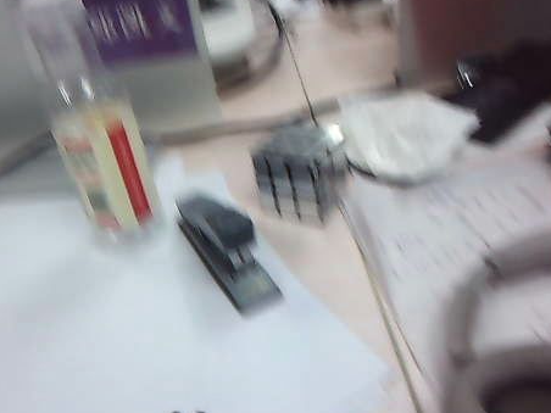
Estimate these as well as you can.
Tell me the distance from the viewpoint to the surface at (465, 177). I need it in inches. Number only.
18.9
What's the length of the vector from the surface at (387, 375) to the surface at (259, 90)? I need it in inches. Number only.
18.1
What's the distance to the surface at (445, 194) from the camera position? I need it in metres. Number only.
0.462
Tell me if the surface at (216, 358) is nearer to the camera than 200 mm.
No
